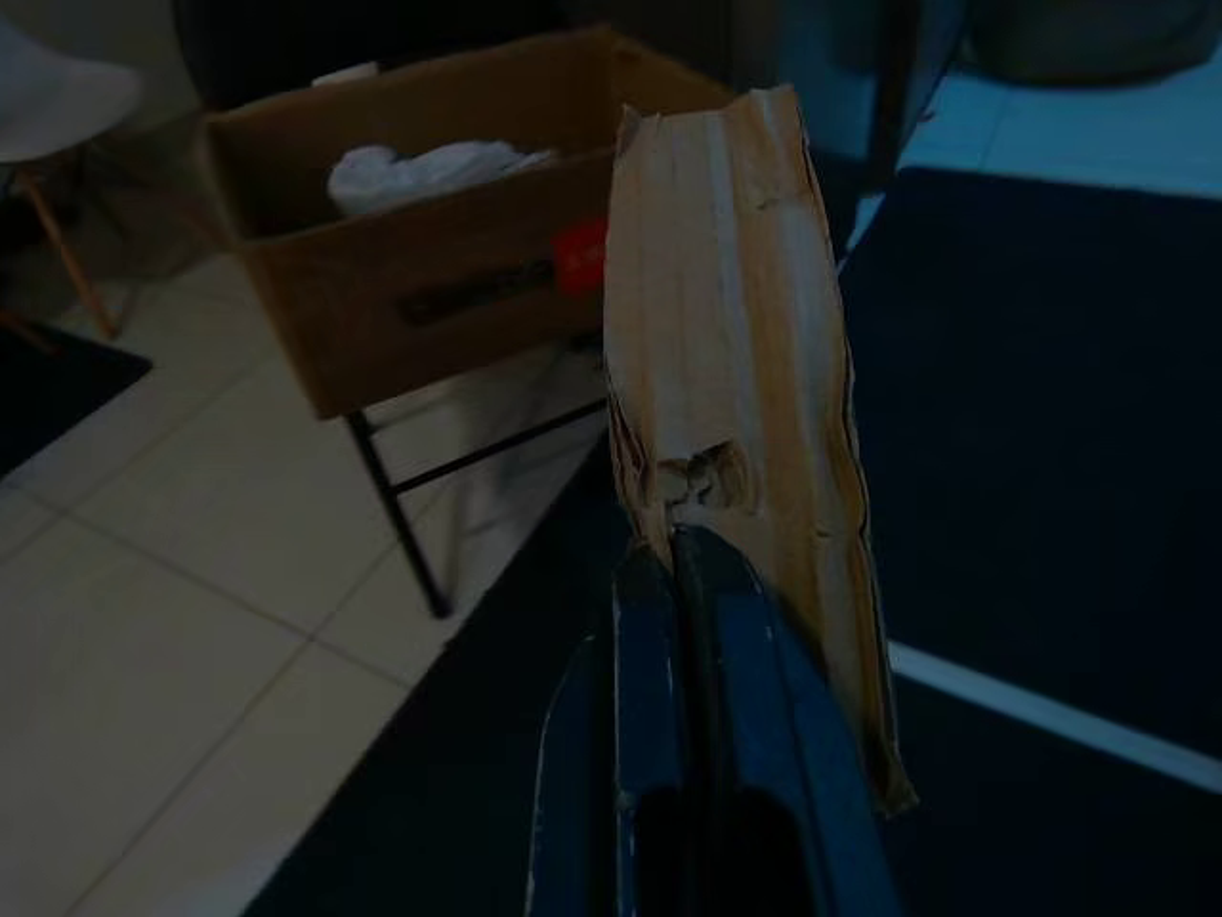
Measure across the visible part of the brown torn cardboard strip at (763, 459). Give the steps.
Actual span ≈ 3.8 cm
Edges: (617, 481), (857, 446)
Span in pixels = √((857 − 617)² + (481 − 446)²) = 243 px
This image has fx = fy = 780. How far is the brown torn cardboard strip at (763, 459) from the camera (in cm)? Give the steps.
Distance from the camera = focal length × actual span ÷ span in pixels = 780 × 3.8 ÷ 243 = 12.2 cm
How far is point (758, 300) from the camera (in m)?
0.129
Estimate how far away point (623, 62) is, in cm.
85.0
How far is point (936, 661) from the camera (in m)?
0.851
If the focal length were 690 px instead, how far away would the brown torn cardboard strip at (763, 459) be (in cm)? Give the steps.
Distance from the camera = focal length × actual span ÷ span in pixels = 690 × 3.8 ÷ 243 = 10.8 cm
